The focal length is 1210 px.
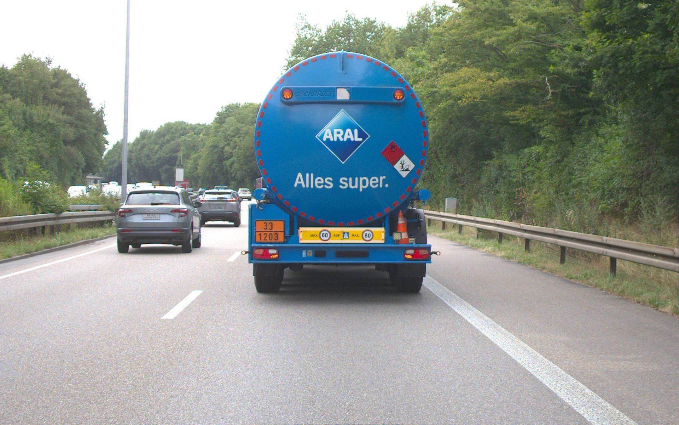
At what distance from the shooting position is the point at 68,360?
1076 cm

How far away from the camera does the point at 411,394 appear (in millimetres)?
9106

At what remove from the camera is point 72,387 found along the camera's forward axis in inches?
365

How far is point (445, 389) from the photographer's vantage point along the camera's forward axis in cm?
941

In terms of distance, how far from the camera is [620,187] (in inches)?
1305

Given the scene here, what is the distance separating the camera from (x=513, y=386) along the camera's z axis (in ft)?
31.5

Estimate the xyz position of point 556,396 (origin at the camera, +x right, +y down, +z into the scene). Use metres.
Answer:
(1.64, 1.40, 9.05)

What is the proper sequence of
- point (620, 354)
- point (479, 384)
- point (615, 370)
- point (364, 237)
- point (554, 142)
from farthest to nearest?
point (554, 142), point (364, 237), point (620, 354), point (615, 370), point (479, 384)

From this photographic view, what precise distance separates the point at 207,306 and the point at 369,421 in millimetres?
8021

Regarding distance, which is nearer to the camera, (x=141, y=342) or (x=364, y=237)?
(x=141, y=342)

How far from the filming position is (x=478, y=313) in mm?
15144

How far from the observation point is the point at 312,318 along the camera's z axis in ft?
47.8

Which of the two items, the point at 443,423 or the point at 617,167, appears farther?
the point at 617,167

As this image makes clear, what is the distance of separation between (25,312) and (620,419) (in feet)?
29.2

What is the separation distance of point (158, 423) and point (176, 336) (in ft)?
15.5

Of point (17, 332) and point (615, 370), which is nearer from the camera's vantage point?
point (615, 370)

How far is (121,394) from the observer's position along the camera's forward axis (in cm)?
906

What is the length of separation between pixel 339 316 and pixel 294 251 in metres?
1.12

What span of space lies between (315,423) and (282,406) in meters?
0.56

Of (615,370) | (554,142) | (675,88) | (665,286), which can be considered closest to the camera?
(615,370)

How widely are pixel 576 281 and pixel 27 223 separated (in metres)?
14.2

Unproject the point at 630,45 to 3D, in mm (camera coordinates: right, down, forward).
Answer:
(7658, -4217, 31675)

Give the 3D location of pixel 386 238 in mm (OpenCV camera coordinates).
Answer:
(621, 390, 15469)
